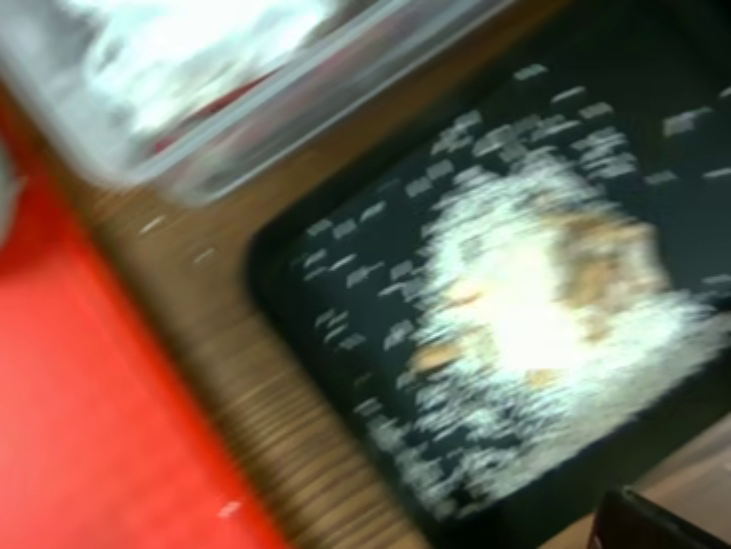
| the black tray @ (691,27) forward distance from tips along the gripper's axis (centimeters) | 26.3 |
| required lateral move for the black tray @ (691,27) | right |
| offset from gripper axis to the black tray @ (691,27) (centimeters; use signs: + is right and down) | [19.8, -5.3] |
